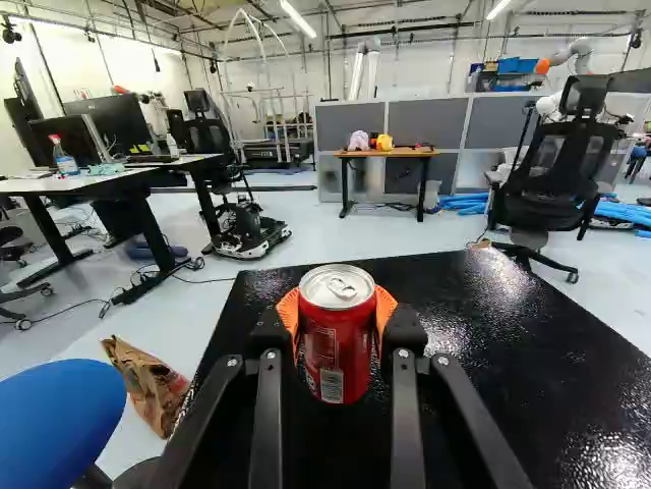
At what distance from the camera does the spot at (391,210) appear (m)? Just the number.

3.064

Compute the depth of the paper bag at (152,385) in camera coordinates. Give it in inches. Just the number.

32.7

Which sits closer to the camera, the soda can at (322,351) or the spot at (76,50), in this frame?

soda can at (322,351)

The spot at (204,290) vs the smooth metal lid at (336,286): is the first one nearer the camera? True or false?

False

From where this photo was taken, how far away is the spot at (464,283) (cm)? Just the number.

36.1

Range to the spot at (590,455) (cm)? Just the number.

16.9

